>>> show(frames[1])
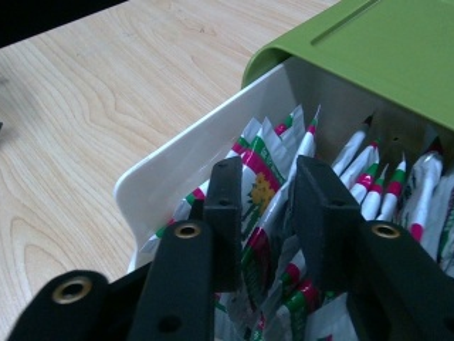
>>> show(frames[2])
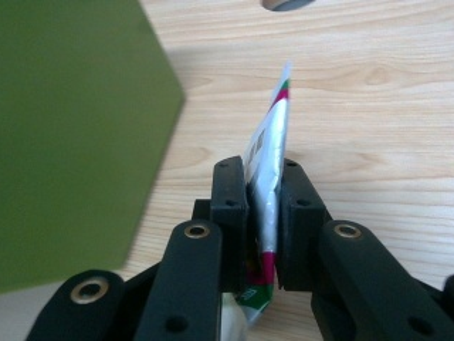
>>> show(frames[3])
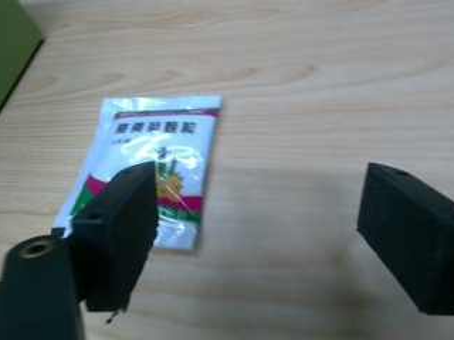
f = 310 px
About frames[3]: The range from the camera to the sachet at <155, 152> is 15.2 centimeters.
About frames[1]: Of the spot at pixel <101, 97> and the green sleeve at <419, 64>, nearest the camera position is the green sleeve at <419, 64>.
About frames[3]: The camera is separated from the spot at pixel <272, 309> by 11.1 centimeters.
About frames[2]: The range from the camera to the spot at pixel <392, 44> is 18.8 centimeters.
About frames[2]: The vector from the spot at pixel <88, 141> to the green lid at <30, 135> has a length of 2.6 centimeters.
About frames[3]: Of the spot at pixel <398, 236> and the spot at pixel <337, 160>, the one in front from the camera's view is the spot at pixel <398, 236>.
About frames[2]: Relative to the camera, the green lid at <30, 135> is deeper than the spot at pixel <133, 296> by 3.8 centimeters.
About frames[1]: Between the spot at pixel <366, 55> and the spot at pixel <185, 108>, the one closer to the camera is the spot at pixel <366, 55>.
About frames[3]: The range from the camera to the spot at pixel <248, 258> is 12.2 centimeters.
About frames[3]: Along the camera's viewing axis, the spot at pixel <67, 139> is 17.4 centimeters out.
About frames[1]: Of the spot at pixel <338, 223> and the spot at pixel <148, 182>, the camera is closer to the spot at pixel <338, 223>.
